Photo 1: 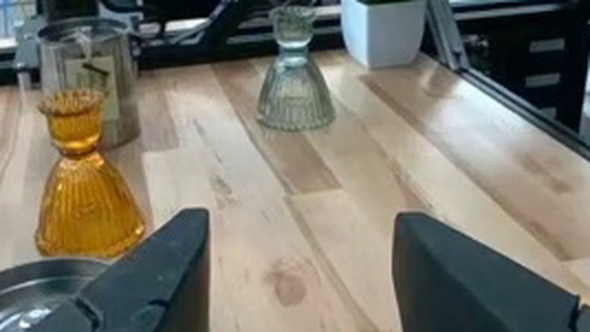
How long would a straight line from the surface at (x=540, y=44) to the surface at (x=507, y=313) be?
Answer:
~833 millimetres
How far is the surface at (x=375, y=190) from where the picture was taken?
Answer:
~511 millimetres
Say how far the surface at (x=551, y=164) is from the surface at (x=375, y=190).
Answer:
~138 millimetres
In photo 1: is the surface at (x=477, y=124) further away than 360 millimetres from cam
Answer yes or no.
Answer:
yes
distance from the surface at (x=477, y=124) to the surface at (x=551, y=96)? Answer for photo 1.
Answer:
~313 millimetres
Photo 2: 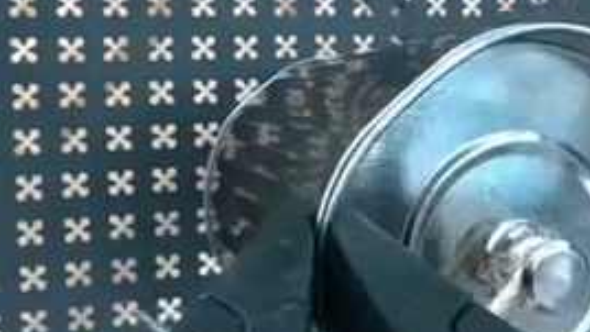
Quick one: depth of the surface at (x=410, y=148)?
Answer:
~123 millimetres
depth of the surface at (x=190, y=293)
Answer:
~194 millimetres
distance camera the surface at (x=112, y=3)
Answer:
~184 millimetres
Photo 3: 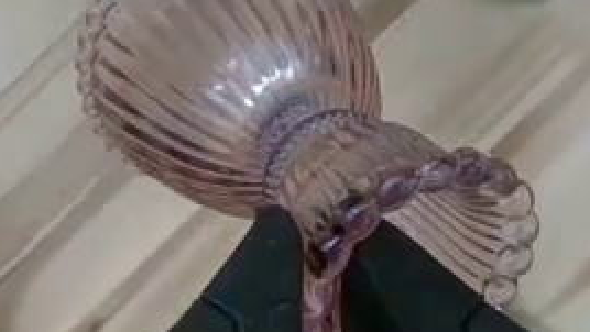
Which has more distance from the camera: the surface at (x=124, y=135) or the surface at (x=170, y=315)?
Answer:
the surface at (x=170, y=315)
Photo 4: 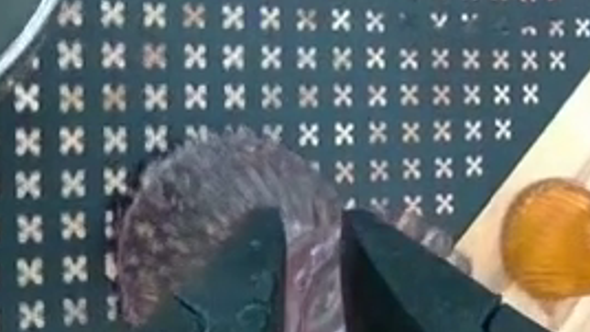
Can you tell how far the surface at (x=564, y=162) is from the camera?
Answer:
~429 millimetres
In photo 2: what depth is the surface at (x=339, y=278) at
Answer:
~88 millimetres
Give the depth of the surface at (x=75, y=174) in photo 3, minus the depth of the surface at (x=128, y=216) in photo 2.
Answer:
127 millimetres
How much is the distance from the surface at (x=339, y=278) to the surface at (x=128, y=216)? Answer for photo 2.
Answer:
~112 millimetres
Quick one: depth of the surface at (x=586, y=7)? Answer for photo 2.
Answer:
~231 millimetres
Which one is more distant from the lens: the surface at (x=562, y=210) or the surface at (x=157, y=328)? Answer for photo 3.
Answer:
the surface at (x=562, y=210)
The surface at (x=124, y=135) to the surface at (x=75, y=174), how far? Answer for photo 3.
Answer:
~172 millimetres
